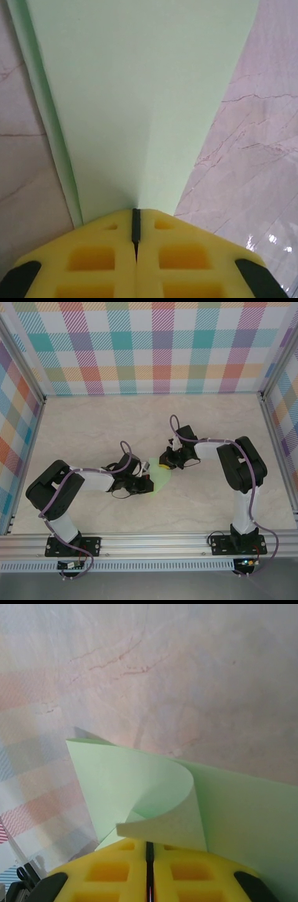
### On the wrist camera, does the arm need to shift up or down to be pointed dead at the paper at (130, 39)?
up

